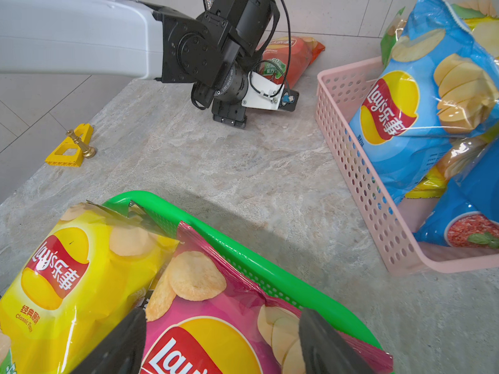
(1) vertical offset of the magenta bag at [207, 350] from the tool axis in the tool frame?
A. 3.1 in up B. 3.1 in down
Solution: B. 3.1 in down
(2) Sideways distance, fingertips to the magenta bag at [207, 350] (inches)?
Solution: 0.5 in to the left
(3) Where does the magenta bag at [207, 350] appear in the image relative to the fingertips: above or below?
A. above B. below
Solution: B. below
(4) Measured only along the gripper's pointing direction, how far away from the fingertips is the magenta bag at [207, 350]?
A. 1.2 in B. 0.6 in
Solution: A. 1.2 in
